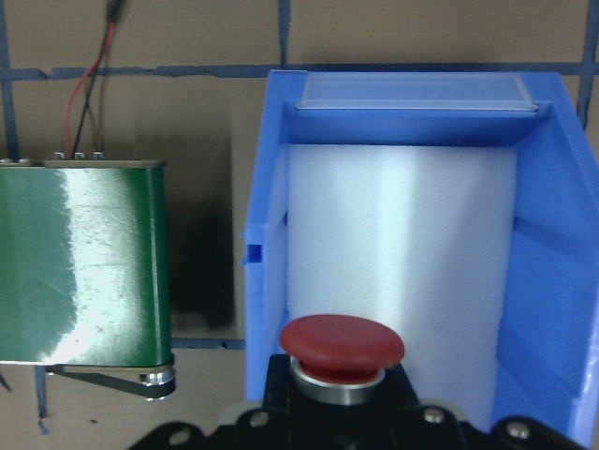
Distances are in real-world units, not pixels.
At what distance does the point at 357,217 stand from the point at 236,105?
136 millimetres

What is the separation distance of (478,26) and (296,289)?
0.25 metres

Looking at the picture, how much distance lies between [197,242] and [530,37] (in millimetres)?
317

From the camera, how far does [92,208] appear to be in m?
0.31

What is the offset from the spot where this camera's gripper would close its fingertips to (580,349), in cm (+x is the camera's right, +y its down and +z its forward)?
(15.0, 1.4, 9.1)

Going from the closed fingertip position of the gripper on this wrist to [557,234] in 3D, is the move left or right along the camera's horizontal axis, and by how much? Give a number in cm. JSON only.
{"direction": "right", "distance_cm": 15.0}

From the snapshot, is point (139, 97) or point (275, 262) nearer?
point (275, 262)

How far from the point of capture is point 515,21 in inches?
13.16

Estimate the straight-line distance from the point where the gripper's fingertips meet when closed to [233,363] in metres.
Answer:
0.26

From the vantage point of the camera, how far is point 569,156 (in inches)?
10.37

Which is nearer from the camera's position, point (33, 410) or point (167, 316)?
point (167, 316)

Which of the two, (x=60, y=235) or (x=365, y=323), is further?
(x=60, y=235)

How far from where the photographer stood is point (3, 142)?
37.6 centimetres

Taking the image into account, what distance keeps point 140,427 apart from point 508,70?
1.503 ft

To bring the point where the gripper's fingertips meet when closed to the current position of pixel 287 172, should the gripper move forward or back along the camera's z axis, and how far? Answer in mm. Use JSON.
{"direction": "forward", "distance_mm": 169}

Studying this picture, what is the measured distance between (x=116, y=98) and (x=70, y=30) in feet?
0.21

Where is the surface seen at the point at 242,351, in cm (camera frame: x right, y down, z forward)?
(-5.4, 11.6, 40.1)

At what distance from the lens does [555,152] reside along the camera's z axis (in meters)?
0.28

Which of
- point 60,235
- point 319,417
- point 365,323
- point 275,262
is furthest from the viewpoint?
point 60,235

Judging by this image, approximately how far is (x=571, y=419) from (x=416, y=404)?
0.20 metres

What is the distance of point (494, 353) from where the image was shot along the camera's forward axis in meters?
0.35

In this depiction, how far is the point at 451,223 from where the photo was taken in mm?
334

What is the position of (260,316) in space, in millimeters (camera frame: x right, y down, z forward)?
(-23, 51, 243)

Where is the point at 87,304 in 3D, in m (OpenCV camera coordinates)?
(-0.160, 0.059, 0.325)

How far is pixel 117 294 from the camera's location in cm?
32.2

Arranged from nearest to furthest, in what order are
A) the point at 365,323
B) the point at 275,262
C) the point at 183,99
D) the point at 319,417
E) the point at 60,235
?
1. the point at 319,417
2. the point at 365,323
3. the point at 275,262
4. the point at 60,235
5. the point at 183,99

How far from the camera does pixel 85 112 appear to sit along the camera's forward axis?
0.37 m
